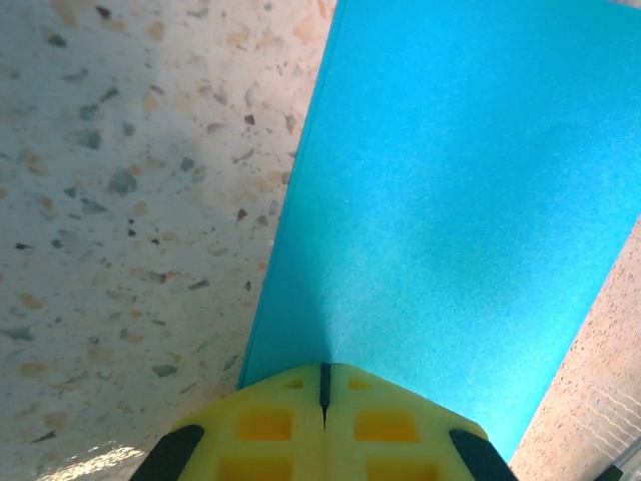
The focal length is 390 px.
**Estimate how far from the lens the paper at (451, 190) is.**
Depth: 8 centimetres.

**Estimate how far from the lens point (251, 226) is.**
Depth: 7 centimetres.

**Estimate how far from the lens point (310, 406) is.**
Depth: 7 centimetres.

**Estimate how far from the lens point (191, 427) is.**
Depth: 6 centimetres.

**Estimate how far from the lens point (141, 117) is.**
Depth: 5 centimetres.

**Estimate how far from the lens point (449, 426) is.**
Depth: 6 centimetres.

